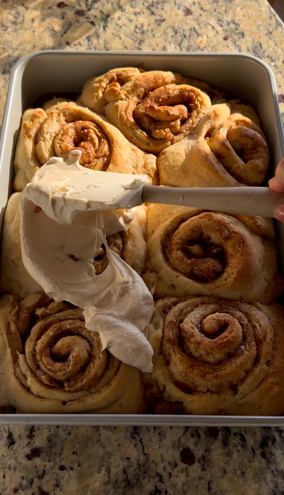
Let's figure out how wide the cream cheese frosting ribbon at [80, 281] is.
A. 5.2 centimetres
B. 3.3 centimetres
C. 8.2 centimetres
C
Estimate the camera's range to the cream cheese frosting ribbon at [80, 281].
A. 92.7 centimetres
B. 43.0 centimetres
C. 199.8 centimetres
B
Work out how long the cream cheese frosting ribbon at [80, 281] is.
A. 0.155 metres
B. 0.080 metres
A
